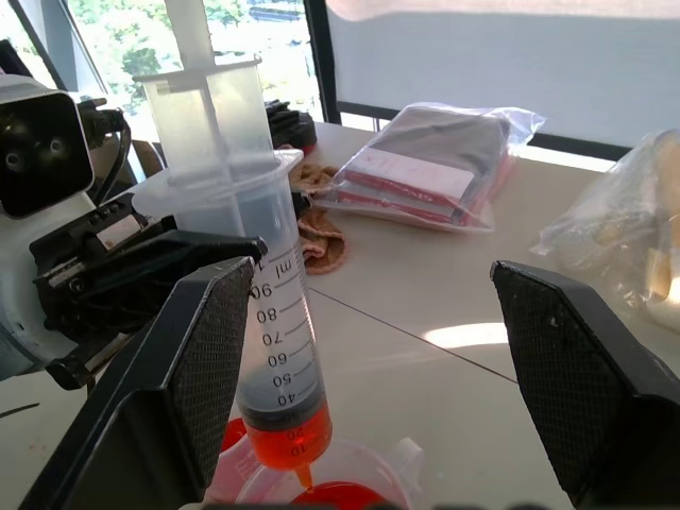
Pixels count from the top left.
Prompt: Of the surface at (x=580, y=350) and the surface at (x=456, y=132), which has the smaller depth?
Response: surface at (x=580, y=350)

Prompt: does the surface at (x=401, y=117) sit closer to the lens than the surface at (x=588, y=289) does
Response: no

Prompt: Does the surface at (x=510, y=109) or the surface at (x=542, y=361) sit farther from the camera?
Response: surface at (x=510, y=109)

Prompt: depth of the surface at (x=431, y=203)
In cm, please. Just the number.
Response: 51.8

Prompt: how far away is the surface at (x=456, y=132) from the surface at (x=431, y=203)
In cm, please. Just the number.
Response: 16.7

